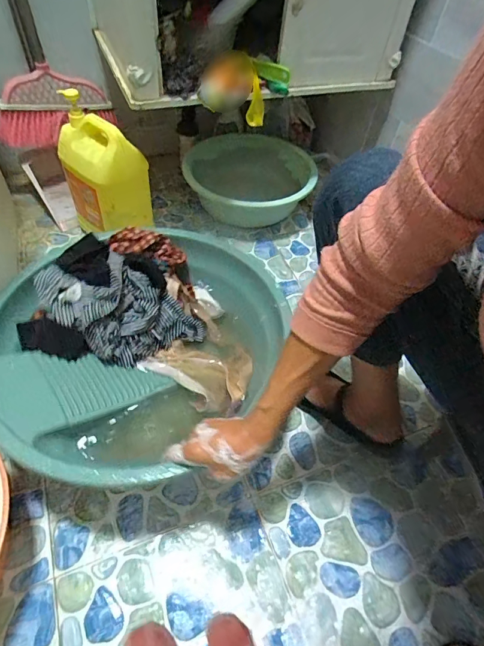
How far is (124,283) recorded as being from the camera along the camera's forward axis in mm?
680

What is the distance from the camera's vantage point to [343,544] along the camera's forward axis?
0.594 m

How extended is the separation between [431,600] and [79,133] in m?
1.083

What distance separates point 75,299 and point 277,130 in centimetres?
87.1

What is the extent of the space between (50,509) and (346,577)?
1.482 ft

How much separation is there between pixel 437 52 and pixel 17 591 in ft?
4.186

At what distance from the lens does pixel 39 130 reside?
108.7 centimetres

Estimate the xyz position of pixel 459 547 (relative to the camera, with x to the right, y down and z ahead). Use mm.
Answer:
(334, 345, 599)

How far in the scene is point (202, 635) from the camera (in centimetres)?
51.2

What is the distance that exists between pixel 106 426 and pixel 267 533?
29.4 centimetres

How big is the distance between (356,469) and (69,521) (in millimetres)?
468

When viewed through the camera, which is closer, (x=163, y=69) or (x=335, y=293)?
(x=335, y=293)

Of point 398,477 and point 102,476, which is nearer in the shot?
point 102,476

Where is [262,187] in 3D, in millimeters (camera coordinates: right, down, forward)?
(64, -418, 1199)

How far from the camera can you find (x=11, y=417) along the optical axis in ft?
1.739

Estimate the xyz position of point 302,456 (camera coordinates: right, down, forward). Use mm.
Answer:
(105, 231, 673)

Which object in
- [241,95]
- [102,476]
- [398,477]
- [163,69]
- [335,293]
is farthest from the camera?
[241,95]

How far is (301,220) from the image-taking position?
1.128 metres

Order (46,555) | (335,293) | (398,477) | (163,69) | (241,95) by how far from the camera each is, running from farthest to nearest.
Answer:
1. (241,95)
2. (163,69)
3. (398,477)
4. (46,555)
5. (335,293)

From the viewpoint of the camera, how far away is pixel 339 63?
0.864 m

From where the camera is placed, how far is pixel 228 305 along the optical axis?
772 mm

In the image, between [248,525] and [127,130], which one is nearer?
[248,525]

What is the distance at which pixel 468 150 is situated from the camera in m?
0.253
